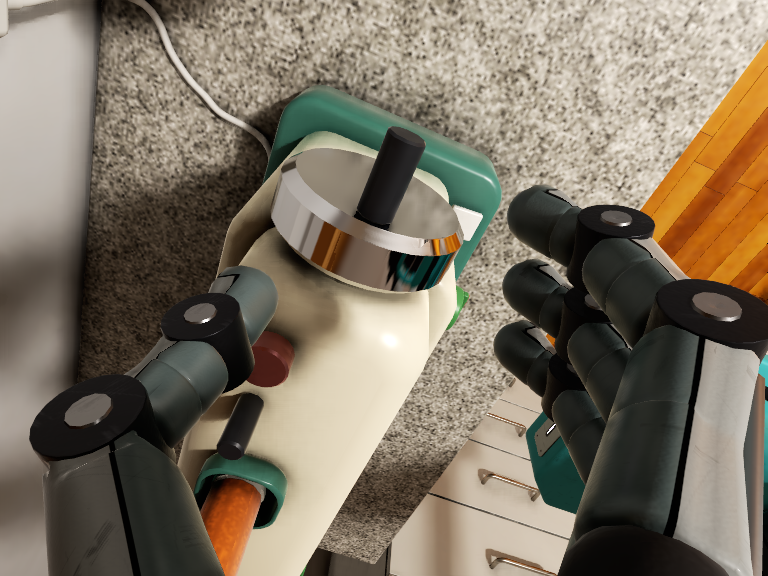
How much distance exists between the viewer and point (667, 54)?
14.94 inches

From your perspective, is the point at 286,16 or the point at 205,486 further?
the point at 286,16

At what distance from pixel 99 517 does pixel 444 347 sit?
49.9 cm

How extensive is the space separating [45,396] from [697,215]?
1.525 meters

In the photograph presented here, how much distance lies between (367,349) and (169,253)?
387 mm

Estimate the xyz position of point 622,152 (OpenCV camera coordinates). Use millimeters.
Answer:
(209, -118, 421)

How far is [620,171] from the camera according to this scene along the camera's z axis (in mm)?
430

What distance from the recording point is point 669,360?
0.060 metres

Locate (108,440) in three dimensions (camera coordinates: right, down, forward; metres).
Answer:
(-0.043, 0.024, 0.075)

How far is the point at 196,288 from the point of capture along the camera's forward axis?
1.757ft

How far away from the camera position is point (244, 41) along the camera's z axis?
400mm

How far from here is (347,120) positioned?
36.8cm

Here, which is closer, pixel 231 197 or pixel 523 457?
pixel 231 197

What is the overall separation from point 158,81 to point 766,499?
2.163 ft

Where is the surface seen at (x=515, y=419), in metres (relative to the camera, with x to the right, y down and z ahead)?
(0.366, 0.366, 1.342)

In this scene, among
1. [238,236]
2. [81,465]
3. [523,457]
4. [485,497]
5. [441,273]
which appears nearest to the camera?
[81,465]

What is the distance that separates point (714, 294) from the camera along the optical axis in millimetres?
69

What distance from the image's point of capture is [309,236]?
0.633ft

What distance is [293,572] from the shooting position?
307mm

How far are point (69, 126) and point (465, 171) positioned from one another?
34.3 cm

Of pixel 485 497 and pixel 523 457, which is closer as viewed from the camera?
pixel 485 497

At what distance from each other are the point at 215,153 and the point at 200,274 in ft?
0.458

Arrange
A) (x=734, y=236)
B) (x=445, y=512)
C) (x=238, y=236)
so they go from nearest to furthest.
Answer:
(x=238, y=236) < (x=445, y=512) < (x=734, y=236)
